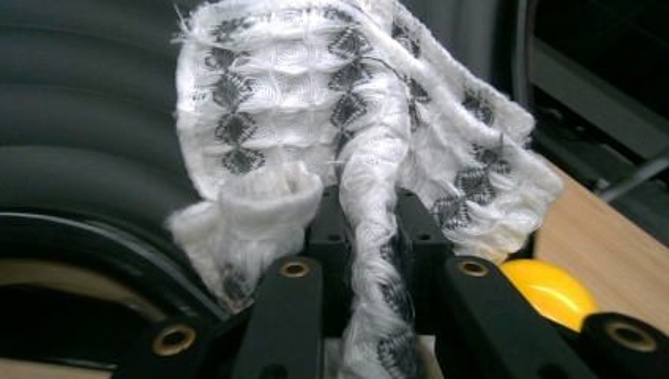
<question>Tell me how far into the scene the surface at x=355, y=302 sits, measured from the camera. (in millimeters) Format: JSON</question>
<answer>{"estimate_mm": 77}</answer>
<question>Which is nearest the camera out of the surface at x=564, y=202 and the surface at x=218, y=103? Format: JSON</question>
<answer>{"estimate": "surface at x=218, y=103"}</answer>
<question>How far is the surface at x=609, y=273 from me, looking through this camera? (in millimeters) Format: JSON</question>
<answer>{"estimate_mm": 307}</answer>
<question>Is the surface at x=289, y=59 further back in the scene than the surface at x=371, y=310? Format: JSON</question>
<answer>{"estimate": true}</answer>
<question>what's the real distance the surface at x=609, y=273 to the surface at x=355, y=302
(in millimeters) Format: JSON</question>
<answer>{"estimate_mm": 340}</answer>
